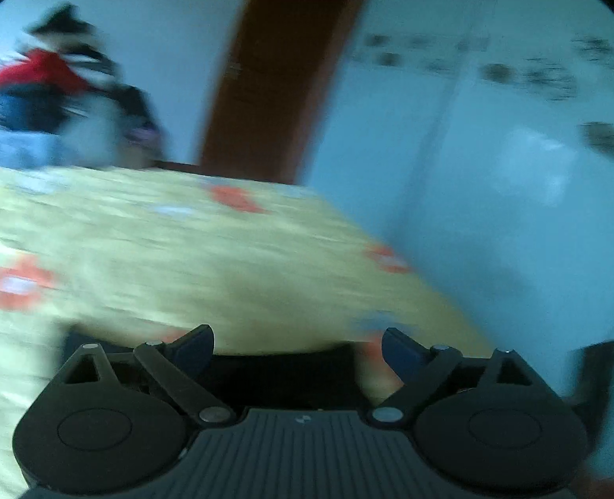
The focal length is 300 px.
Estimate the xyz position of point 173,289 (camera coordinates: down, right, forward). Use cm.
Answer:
(4.1, -14.1, 28.5)

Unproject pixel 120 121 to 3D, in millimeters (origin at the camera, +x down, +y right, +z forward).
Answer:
(-820, -1171, 1452)

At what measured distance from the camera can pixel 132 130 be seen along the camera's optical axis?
5.231ft

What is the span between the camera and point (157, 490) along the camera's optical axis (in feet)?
0.105

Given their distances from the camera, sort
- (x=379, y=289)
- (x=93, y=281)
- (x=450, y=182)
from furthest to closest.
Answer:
(x=450, y=182) → (x=379, y=289) → (x=93, y=281)

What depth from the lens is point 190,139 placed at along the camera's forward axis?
2.132 m

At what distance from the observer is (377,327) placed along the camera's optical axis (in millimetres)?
341

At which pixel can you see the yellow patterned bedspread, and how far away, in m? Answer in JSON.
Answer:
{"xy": [148, 248], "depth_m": 0.329}

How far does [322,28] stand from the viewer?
2.005m

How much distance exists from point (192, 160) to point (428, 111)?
195.6 cm

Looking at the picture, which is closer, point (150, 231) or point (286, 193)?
point (150, 231)

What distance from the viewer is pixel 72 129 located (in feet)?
3.878

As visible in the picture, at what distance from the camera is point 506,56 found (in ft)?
1.896

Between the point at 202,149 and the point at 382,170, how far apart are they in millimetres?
1692

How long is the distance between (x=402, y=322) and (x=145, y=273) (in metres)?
0.322

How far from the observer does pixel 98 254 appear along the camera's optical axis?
0.281 metres

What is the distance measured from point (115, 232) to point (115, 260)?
67 millimetres

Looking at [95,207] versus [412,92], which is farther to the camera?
[412,92]
